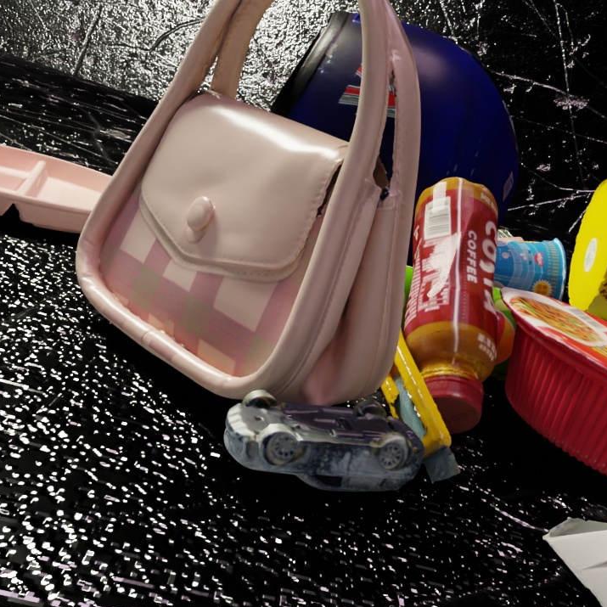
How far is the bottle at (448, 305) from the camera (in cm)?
49.2
